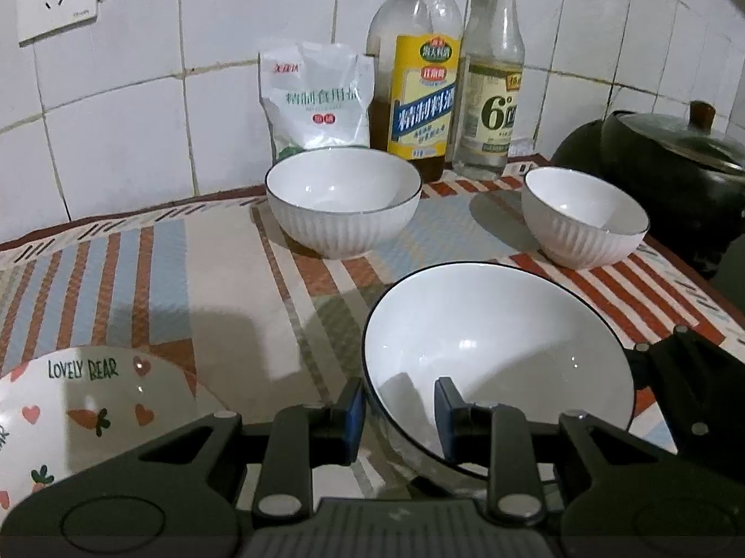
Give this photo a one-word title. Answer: Tableware
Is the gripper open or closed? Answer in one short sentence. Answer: The gripper is open.
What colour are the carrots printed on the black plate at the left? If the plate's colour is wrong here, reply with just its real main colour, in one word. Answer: White
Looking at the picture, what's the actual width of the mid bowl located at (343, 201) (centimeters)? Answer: 11.4 cm
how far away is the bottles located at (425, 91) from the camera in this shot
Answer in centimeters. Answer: 36.2 cm
